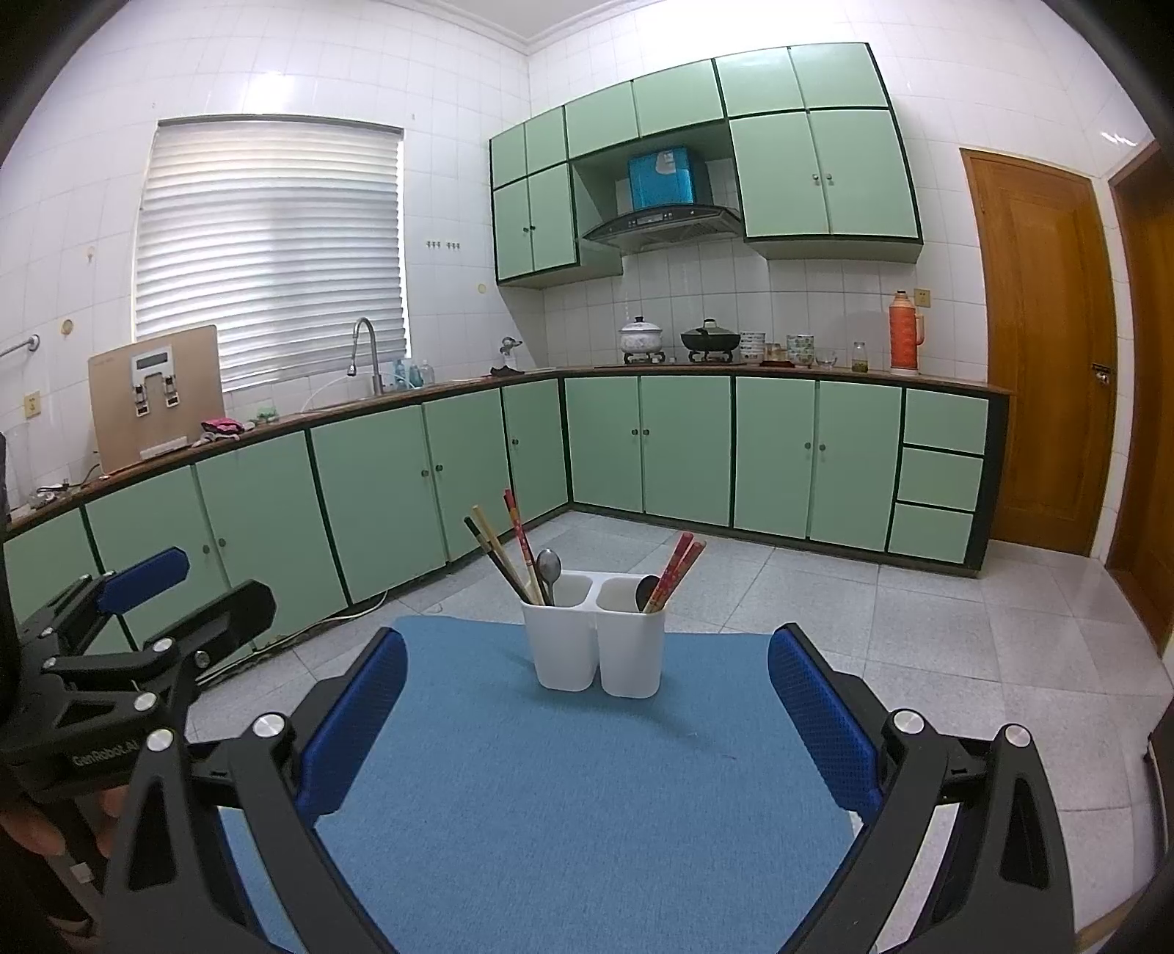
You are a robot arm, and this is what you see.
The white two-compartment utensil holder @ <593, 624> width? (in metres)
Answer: 0.143 metres
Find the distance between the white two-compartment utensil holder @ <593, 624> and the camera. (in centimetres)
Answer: 44.3 centimetres
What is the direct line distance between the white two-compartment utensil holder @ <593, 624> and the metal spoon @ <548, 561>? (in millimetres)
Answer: 96 millimetres
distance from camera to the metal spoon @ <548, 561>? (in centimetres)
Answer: 50.3 centimetres
